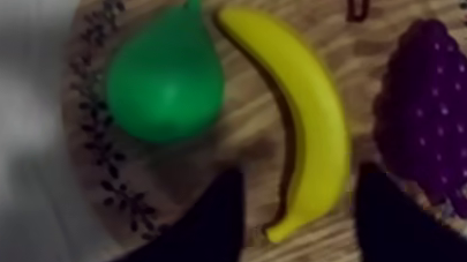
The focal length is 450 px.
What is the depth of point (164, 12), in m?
0.280
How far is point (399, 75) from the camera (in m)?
0.297
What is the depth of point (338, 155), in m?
0.269
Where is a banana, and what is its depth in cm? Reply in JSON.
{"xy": [265, 36], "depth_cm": 26.5}
